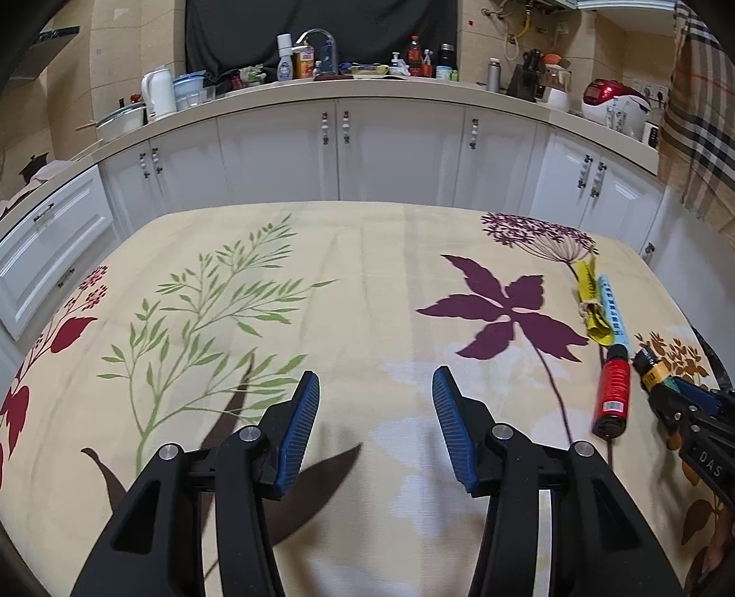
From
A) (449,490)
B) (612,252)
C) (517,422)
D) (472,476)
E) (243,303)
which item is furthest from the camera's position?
(612,252)

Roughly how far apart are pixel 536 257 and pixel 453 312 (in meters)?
0.136

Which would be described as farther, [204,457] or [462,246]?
[462,246]

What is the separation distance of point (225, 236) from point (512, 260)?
11.98 inches

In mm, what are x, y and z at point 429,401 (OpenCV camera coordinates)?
(34, 57, 149)

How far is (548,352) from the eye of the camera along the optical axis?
17.1 centimetres

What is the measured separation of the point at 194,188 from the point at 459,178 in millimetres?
1036

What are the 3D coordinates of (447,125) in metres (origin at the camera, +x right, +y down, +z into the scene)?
(0.268, -0.595, 0.834)

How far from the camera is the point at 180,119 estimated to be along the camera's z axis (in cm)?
73.8

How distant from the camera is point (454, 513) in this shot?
102 mm

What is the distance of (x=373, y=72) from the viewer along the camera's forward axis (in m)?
1.102

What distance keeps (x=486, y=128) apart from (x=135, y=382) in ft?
3.645

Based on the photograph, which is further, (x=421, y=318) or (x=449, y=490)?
(x=421, y=318)

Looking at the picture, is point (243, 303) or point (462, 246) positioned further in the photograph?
point (462, 246)

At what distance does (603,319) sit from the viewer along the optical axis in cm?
17.8

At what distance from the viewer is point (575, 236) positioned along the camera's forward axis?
0.966 ft

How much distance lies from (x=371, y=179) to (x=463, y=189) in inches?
13.89

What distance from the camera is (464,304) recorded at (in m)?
0.207

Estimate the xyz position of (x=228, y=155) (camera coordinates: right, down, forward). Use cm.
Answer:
(-51.2, -52.4, 87.8)

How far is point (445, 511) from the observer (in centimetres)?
10.4

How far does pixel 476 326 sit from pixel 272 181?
0.993 meters

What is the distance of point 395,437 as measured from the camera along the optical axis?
0.441ft

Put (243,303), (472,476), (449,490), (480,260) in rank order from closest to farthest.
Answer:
1. (472,476)
2. (449,490)
3. (243,303)
4. (480,260)
